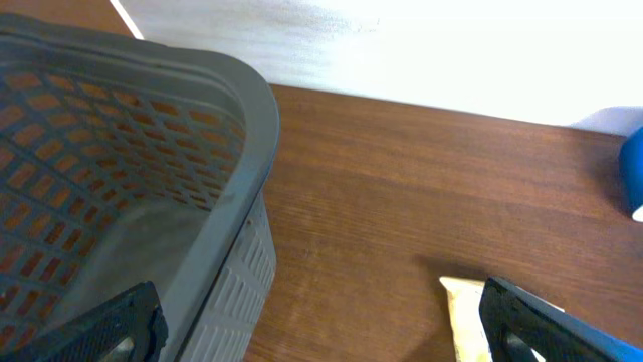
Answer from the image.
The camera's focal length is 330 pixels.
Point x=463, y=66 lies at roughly 46.1 centimetres from the camera.
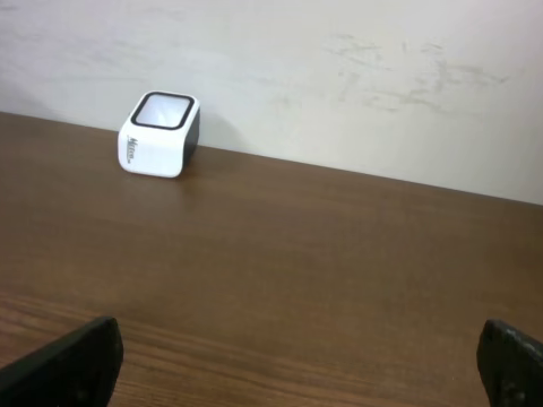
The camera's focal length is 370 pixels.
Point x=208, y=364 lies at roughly 27.9 centimetres from the camera.
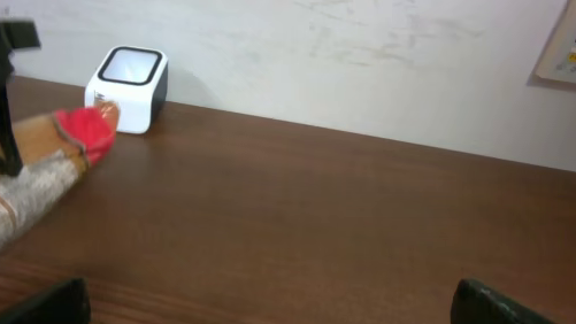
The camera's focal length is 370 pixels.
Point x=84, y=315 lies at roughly 9.1 centimetres from the camera.
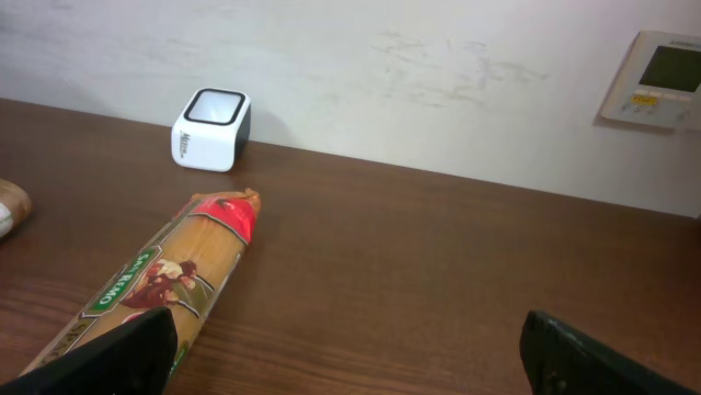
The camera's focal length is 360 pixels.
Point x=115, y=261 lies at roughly 33.7 centimetres from the camera.
